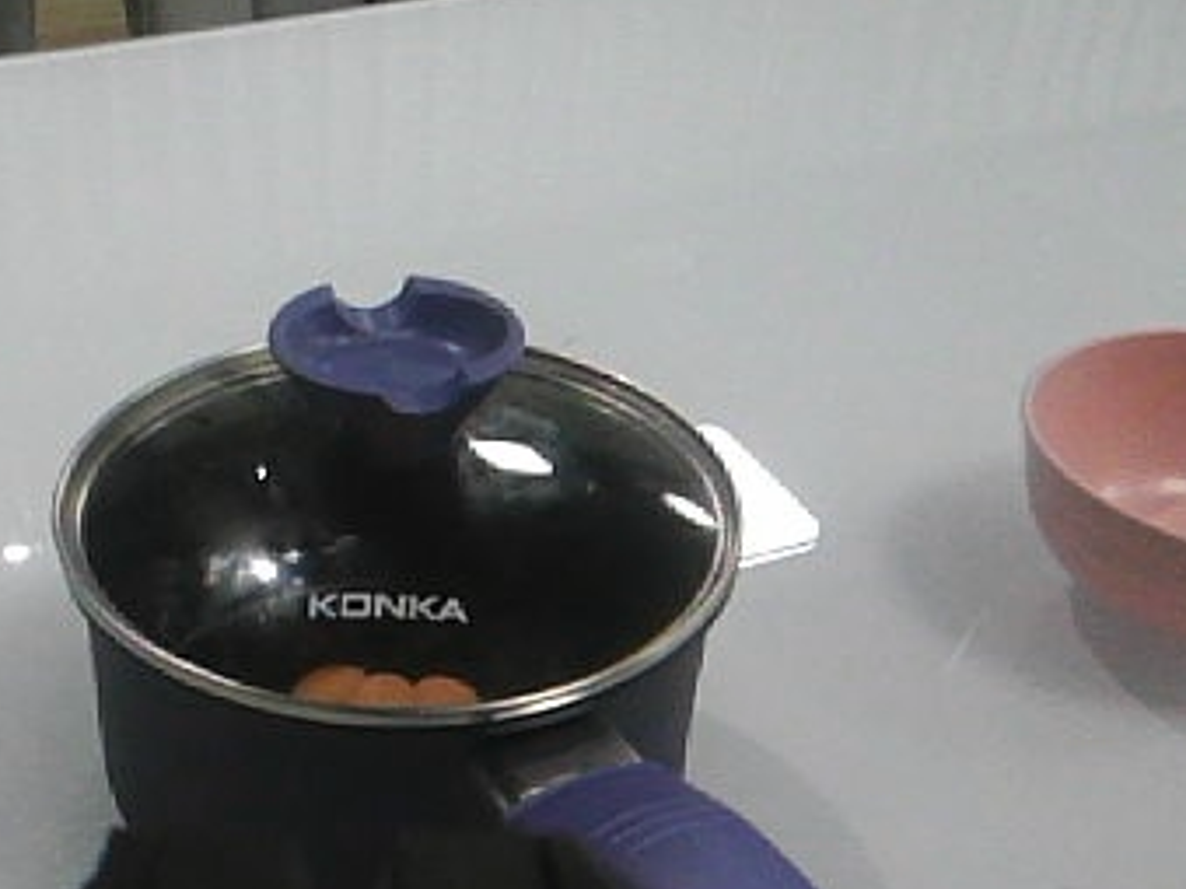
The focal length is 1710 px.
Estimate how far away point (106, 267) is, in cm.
71.7
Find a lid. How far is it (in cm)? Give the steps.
Pixel: (316, 530)
Endpoints: (57, 500), (732, 500)
Size in pixels = 732 - 57 = 675 px
Actual size ≈ 16.9 cm
Distance from the camera = focal length * actual size / size in pixels = 1710 * 16.9 / 675 = 42.8 cm
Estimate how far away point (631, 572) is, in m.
0.412
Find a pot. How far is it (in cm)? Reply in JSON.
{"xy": [400, 565], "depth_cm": 40.9}
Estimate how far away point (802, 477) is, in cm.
58.6
